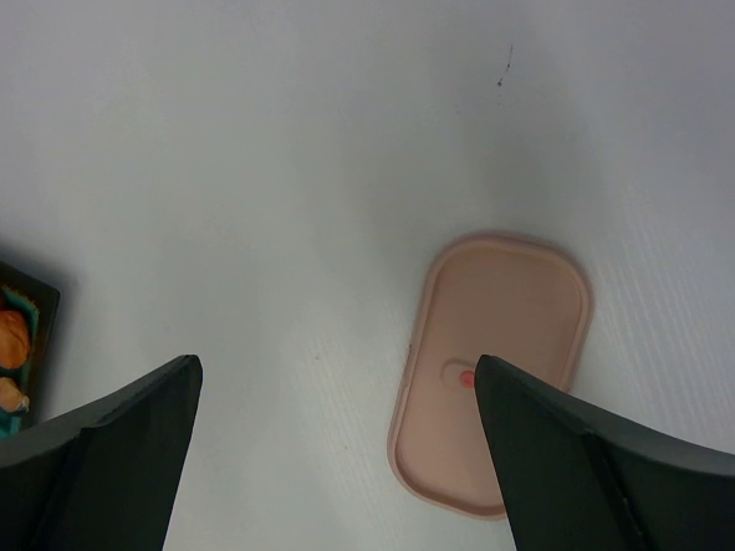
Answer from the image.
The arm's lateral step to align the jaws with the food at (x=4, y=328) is 28 centimetres left.
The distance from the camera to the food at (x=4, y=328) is 40 centimetres.
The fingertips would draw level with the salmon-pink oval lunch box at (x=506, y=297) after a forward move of 12 centimetres.
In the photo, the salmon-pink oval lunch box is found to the right of the gripper.
